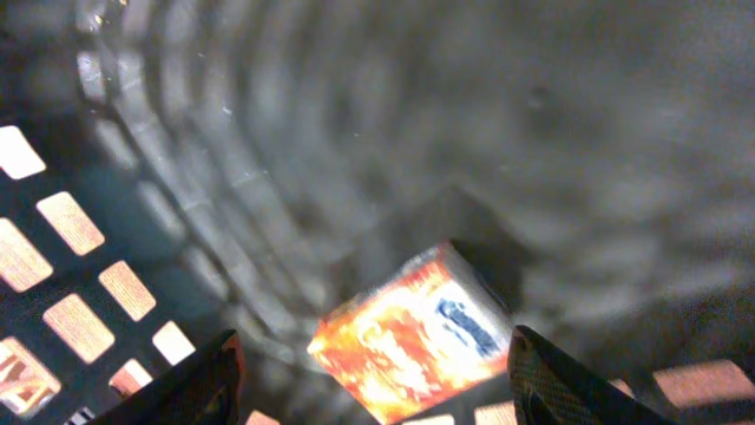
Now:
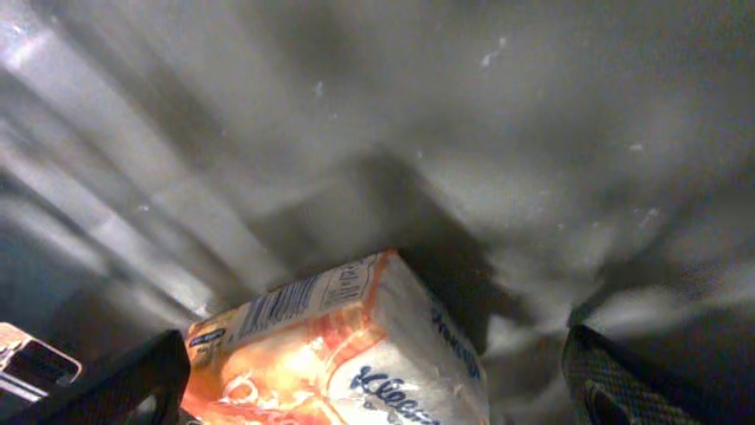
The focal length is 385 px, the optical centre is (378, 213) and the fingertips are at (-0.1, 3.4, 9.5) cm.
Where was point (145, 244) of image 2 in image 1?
[261, 281]
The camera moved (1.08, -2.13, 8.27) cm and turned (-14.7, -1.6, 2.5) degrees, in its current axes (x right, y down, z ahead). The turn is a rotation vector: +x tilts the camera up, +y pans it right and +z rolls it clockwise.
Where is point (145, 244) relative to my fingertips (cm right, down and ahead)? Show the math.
Match in image 1: (261, 281)
Lens distortion: small
Without the rotation = (261, 281) rotated by (14.7, 1.6, -2.5) degrees = (275, 186)
Shift in x = 275 − 145 = 130 px
Pixels from centre = 275 − 378 = -103 px
Depth = (focal length × move right − pixels from centre × move ahead) / shift = (385 × 1.08 − (-103) × 8.27) / 130 = (415.8 − (-851.81)) / 130 = 1267.61 / 130 = 9.8 cm
Right of the camera = (x − centre x) × depth / focal length = (145 − 378) × 9.8 / 385 = -5.9 cm
Down from the camera = (y − centre y) × depth / focal length = (244 − 213) × 9.8 / 385 = 0.8 cm
Offset = (right, down, depth) − fingertips = (-5.9, 0.8, 9.8) − (-0.1, 3.4, 9.5) = (-5.8, -2.6, 0.3) cm
Would closing now pinch that exact spot? no
